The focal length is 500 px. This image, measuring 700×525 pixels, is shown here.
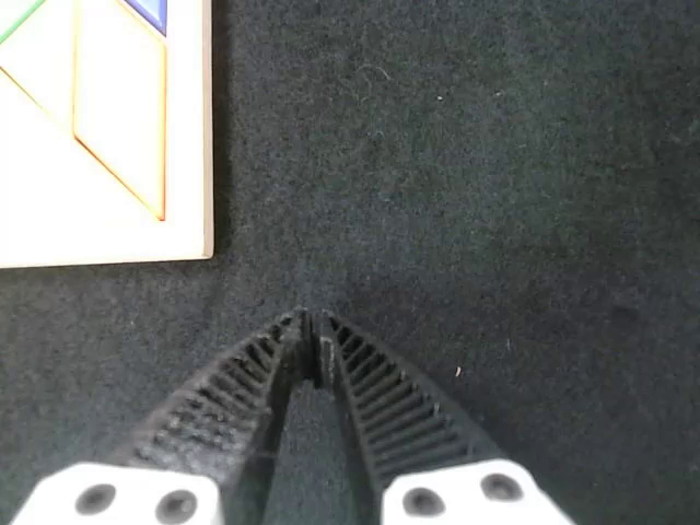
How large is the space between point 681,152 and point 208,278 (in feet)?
0.463

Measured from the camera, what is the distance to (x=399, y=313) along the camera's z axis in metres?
0.141

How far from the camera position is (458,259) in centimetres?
14.2

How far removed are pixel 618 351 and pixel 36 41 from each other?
19.1 cm

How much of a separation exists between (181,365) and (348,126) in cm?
8.5

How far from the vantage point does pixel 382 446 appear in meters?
0.090

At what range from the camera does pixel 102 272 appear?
0.147 meters

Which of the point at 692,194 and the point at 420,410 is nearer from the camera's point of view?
the point at 420,410

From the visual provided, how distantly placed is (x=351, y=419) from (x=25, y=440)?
0.106 meters

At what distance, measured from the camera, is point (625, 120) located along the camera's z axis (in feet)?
0.472

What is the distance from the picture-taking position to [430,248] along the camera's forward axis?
0.143 m

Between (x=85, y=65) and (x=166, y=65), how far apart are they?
2.4 centimetres

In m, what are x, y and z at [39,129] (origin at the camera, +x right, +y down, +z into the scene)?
(-0.089, -0.036, 0.146)

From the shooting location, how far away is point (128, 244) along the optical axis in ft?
0.464

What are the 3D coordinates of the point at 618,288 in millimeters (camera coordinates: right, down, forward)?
(77, 10, 139)

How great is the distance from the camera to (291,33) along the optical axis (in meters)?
0.151

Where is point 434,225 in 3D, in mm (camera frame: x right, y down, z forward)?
(26, -8, 144)

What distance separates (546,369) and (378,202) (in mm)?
66

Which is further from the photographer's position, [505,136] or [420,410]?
[505,136]

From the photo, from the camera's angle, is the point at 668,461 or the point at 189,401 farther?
the point at 668,461

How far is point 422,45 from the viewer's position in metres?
0.149
